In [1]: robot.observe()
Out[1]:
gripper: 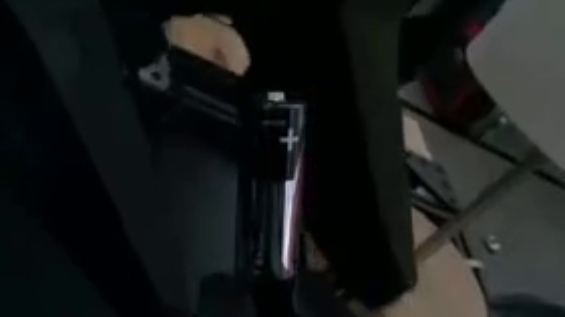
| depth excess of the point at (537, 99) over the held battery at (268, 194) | 26 cm |
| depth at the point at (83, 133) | 9 cm |
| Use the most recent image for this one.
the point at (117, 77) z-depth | 10 cm |
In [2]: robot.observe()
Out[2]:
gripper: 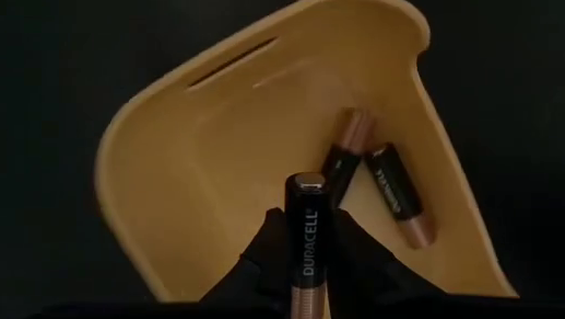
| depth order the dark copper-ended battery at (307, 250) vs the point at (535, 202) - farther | the point at (535, 202) |
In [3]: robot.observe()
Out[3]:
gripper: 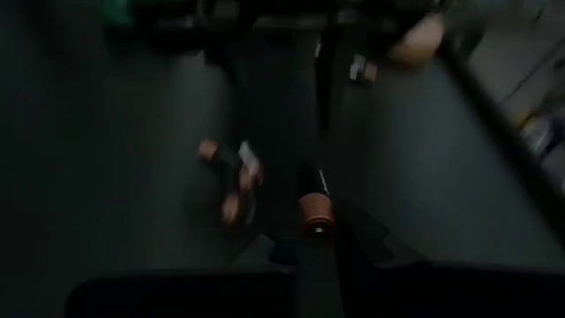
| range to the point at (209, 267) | 23 cm |
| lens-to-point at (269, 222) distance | 27 cm |
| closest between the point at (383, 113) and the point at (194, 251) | the point at (194, 251) |
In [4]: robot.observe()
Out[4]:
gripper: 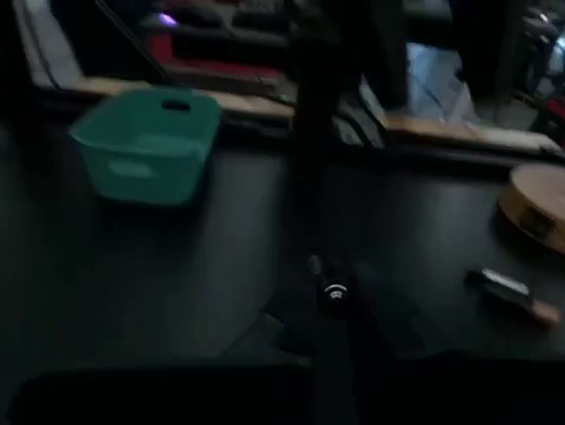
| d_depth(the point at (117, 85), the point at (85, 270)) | 32 cm |
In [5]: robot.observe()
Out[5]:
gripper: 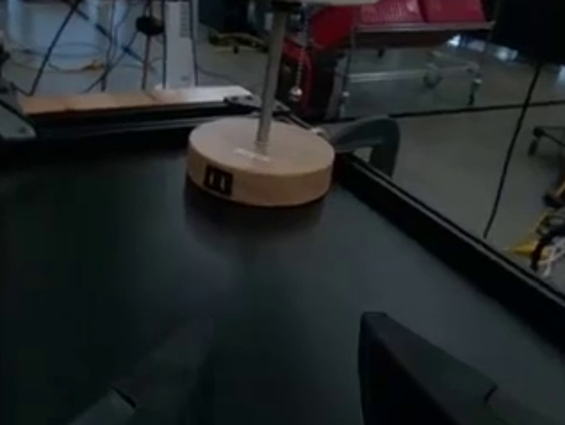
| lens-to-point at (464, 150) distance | 312 cm |
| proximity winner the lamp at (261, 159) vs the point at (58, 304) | the point at (58, 304) |
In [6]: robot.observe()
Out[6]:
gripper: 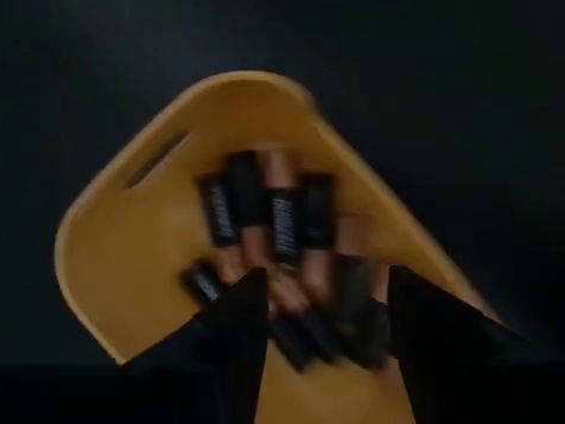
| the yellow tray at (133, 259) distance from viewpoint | 15 cm |
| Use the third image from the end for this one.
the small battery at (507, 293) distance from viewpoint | 29 cm |
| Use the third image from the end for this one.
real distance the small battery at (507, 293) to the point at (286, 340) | 28 cm |
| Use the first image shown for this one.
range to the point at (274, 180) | 11 cm |
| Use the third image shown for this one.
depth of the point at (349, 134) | 36 cm |
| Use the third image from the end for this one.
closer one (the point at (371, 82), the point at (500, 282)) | the point at (371, 82) |
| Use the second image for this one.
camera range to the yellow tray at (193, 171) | 16 cm |
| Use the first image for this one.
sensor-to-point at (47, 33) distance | 10 cm |
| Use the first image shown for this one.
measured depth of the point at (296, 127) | 11 cm |
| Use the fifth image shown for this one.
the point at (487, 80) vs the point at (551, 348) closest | the point at (551, 348) |
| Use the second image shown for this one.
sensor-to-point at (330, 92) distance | 16 cm |
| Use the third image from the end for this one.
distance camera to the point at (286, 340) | 6 cm |
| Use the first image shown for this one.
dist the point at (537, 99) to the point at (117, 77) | 31 cm |
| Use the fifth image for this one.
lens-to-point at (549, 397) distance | 36 cm |
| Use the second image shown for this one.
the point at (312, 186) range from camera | 10 cm |
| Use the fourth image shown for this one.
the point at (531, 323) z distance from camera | 28 cm |
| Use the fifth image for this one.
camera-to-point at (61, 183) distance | 50 cm |
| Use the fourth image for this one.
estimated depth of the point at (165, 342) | 23 cm |
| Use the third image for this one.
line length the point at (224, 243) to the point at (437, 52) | 52 cm |
